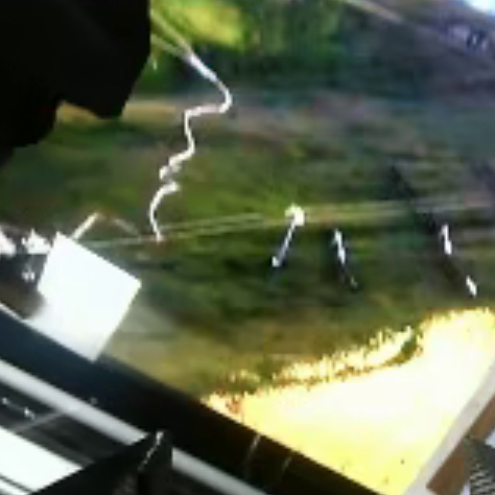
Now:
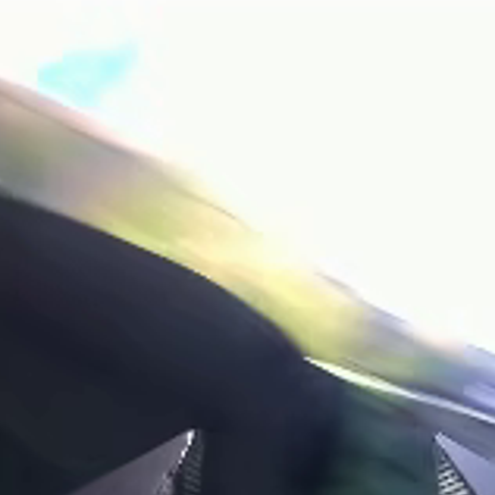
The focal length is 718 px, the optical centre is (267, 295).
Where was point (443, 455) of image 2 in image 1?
on the gripper
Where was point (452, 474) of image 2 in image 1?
on the gripper
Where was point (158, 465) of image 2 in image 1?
on the gripper
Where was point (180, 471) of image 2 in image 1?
on the gripper
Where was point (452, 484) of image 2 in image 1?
on the gripper
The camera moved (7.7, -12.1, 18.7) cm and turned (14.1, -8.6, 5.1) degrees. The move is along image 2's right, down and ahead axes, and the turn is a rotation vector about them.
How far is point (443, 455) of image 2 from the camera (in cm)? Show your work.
In image 1: it moves with the camera, so can't triangulate
Depth ≈ 15.3 cm
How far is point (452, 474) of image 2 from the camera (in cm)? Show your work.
In image 1: it moves with the camera, so can't triangulate
Depth ≈ 14.6 cm
